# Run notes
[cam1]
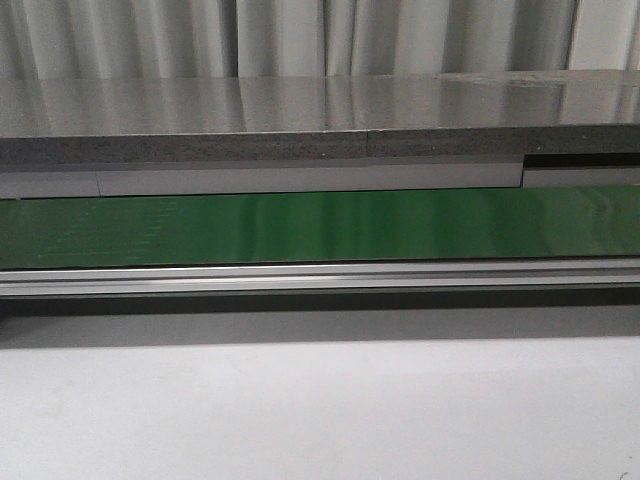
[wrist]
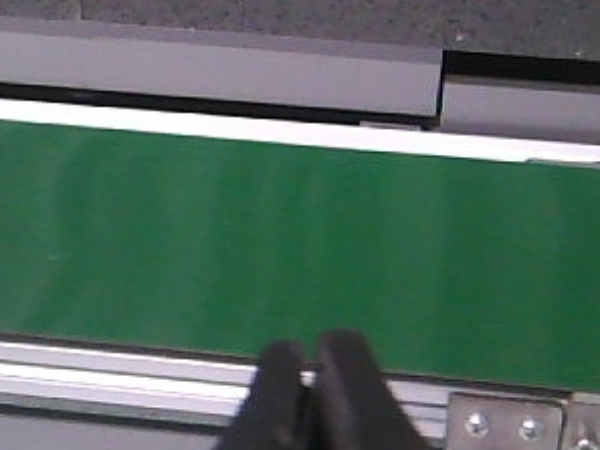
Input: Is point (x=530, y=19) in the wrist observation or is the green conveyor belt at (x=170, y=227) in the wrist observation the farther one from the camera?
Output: The farther one is point (x=530, y=19) in the wrist observation.
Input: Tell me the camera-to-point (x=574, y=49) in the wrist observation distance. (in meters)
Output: About 0.569 m.
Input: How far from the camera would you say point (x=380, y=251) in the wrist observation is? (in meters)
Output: It's roughly 0.363 m from the lens.
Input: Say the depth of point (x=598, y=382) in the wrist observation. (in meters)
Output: The camera is 0.303 m from point (x=598, y=382) in the wrist observation.
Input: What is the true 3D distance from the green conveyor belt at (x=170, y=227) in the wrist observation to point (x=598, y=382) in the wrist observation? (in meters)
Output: Looks like 0.161 m.
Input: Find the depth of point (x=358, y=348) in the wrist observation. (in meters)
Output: Point (x=358, y=348) in the wrist observation sits about 0.108 m away.
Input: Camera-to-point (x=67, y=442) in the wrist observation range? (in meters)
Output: Looks like 0.378 m.
